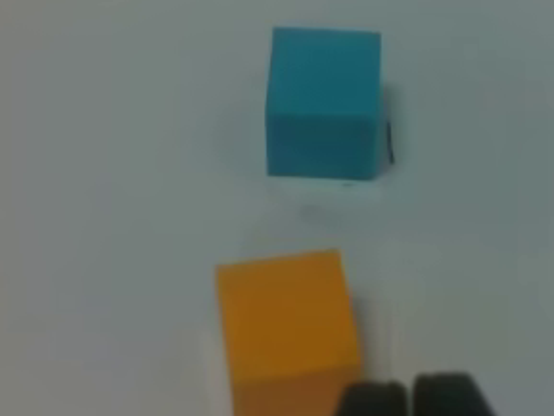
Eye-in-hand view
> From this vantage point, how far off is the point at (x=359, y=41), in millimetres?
Close to 429 millimetres.
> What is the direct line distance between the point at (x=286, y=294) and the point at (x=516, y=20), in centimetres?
Close to 18.6 centimetres.
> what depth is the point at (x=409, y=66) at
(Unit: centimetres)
About 47.5 centimetres.
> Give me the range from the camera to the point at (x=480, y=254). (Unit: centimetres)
It's roughly 42.6 centimetres from the lens.
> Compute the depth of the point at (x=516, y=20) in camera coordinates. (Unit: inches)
Depth: 19.2 inches.
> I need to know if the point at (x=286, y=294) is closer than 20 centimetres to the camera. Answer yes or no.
no
